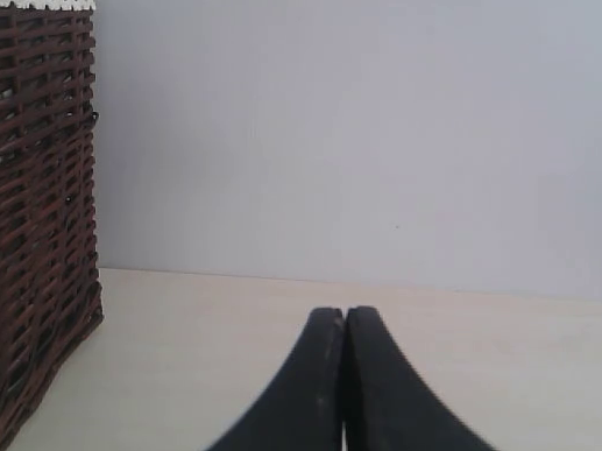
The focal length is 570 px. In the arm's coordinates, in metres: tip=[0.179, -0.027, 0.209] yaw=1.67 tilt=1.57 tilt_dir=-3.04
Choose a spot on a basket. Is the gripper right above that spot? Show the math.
Basket: pixel (22, 213)
Going straight down, the gripper lands: below the image
Offset right in the image ≈ -0.211 m
Offset up in the image ≈ 0.269 m
Image right, in the arm's axes = (cos(yaw), sin(yaw)) = (cos(1.67), sin(1.67)) = (-0.099, 0.995)
Image up, in the arm's axes = (-sin(yaw), cos(yaw)) = (-0.995, -0.099)
Move = offset right × image right + offset up × image up = -0.211 × (-0.099, 0.995) + 0.269 × (-0.995, -0.099) = (-0.247, -0.237) m
New position = tip + move = (0.179, -0.027) + (-0.247, -0.237) = (-0.068, -0.264) m
Length of the move = √((-0.247)² + (-0.237)²) = 0.342 m
Lined up (within 0.02 m)? 0.342 ≥ 0.02, so no
